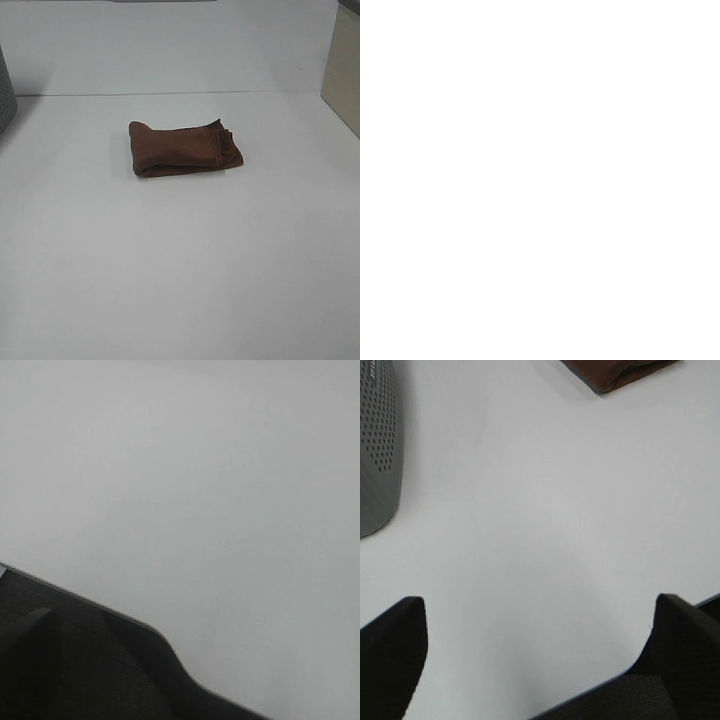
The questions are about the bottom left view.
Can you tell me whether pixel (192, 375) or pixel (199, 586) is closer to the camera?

pixel (199, 586)

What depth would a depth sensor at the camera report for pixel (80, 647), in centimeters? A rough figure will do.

119cm

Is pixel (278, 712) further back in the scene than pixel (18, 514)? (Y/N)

N

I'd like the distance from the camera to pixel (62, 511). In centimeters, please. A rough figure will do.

40cm

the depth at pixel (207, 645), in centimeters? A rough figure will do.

34cm

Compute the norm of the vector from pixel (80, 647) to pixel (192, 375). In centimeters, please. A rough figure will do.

91cm

